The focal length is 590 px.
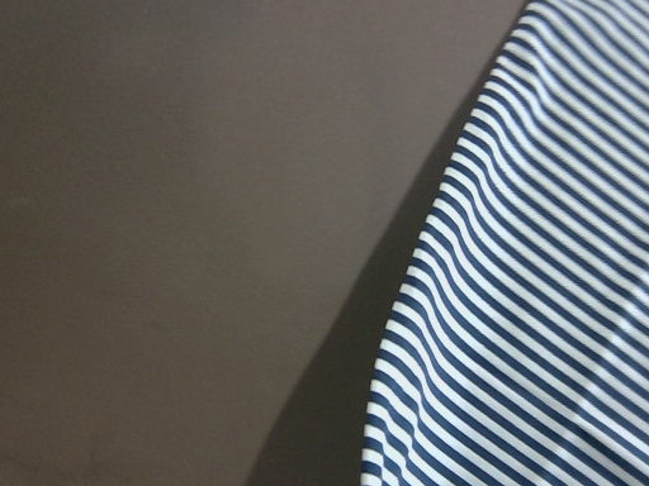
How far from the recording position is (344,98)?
0.211 metres

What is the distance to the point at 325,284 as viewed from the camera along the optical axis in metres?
0.202

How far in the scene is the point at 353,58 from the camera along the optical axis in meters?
0.213

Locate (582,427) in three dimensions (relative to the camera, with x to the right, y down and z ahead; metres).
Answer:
(0.088, 0.063, 0.200)

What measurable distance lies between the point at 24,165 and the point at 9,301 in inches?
1.83

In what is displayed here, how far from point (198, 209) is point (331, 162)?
49mm

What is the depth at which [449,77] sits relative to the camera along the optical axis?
214 mm

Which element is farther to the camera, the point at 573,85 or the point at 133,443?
the point at 573,85

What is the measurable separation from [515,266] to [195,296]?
0.363ft

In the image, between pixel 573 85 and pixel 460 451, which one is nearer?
pixel 460 451

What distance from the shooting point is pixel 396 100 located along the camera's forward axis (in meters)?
0.212

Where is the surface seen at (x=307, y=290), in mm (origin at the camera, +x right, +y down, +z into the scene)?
(-6, 16, 202)

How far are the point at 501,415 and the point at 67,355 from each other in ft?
0.477

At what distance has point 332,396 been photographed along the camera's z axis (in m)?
0.198

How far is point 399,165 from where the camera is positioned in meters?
0.209

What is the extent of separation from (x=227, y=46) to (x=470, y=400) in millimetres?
150

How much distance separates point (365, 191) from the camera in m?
0.207

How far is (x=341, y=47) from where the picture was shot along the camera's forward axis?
21.3cm

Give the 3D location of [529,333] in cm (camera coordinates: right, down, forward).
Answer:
(7.0, 3.1, 20.3)

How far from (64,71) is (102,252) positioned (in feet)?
0.215
